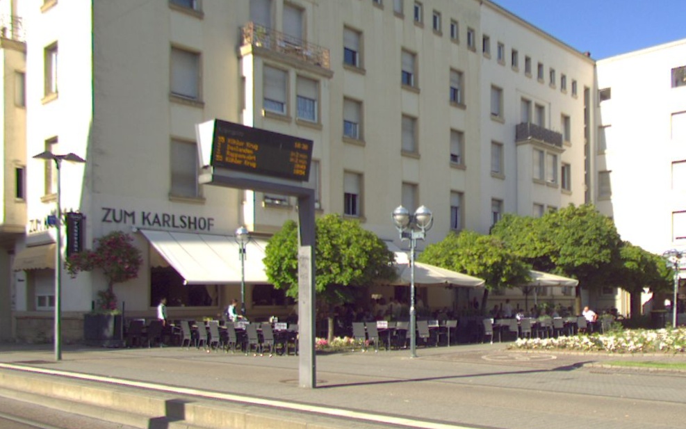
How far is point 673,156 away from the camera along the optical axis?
45240 millimetres

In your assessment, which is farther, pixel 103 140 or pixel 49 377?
pixel 103 140

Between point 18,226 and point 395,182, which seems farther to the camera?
point 395,182

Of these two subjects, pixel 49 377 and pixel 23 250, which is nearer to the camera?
pixel 49 377

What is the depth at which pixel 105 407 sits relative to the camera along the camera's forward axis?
31.2 feet

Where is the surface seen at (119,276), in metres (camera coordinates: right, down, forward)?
(-7.18, 2.00, 23.28)

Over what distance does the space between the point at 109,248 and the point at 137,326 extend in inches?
111

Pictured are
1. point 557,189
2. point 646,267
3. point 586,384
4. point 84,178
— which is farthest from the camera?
point 557,189

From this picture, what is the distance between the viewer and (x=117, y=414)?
8.94 metres

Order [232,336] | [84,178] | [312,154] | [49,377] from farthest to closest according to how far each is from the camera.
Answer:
[84,178] → [232,336] → [49,377] → [312,154]

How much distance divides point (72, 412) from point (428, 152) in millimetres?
28456

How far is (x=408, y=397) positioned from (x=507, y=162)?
112 ft

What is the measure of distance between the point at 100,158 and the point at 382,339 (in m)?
11.3

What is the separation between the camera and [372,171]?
33.3 meters

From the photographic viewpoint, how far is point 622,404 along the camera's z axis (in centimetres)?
806

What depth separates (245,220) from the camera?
1082 inches

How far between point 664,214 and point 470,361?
34.2 metres

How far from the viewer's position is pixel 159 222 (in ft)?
83.5

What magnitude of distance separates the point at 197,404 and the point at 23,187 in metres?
22.7

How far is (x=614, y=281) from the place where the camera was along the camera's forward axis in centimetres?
3804

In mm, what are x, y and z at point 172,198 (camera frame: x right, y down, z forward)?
(-6050, -499, 25845)

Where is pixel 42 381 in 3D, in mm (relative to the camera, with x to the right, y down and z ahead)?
(-4679, 2561, 11160)

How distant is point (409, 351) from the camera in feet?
70.6
